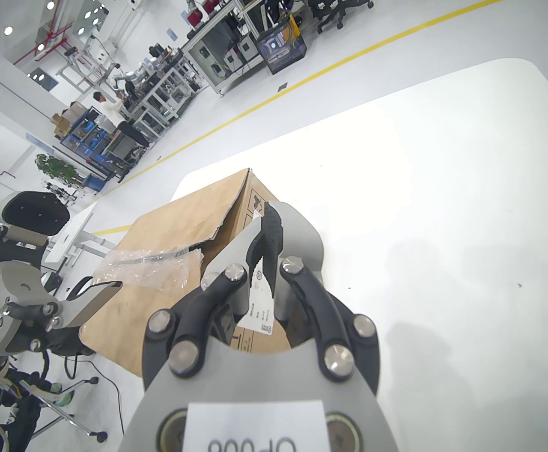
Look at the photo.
**What's the distance from my viewpoint to point [410, 81]?
a: 1.22 meters b: 2.39 meters**
a

**Depth comparison between point [104, 367] and point [369, 150]: which is farther?
a: point [104, 367] b: point [369, 150]**
a

**Estimate the true distance between point [104, 367] and point [77, 304].
a: 4.17 meters b: 2.11 meters**
b

**the depth at point [81, 130]?
a: 5.09 meters b: 49.86 meters c: 10.90 meters d: 23.31 meters**
a

**Point [211, 179] to point [153, 107], how far?
a: 1.63 meters b: 5.15 meters c: 2.39 meters d: 3.51 meters**
b

**Given point [77, 304] and point [211, 179], return the one closer to the camera.
a: point [77, 304] b: point [211, 179]**
a

